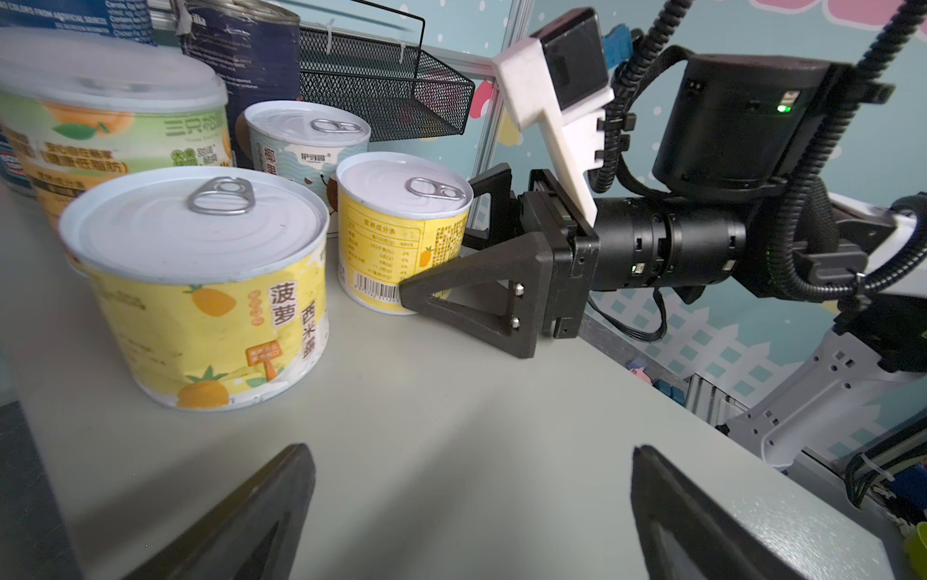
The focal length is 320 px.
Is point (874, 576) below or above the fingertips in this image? Below.
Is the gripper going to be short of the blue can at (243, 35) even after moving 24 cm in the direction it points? No.
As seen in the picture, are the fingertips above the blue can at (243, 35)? No.
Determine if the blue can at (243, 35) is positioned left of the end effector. Yes.
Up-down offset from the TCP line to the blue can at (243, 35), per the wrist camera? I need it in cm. Up by 12.5 cm.
